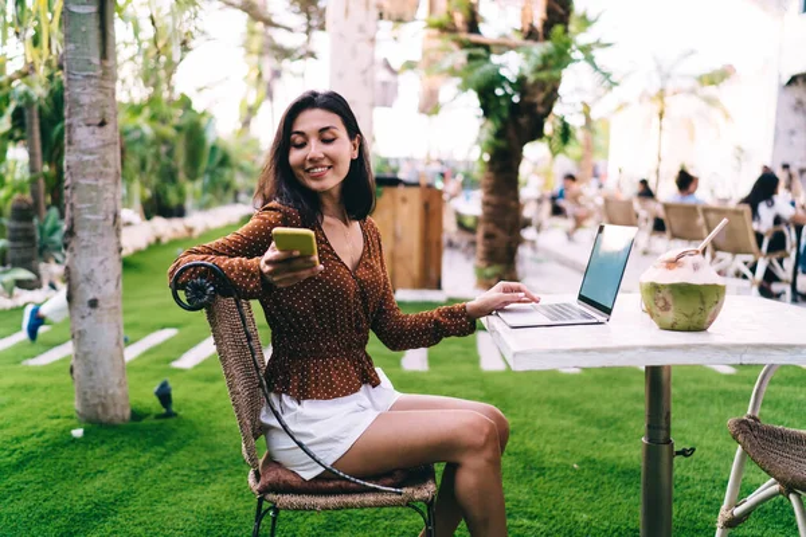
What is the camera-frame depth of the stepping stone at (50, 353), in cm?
483.6
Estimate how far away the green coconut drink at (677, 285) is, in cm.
168.2
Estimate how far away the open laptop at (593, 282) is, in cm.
195.2
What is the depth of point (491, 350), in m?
5.082
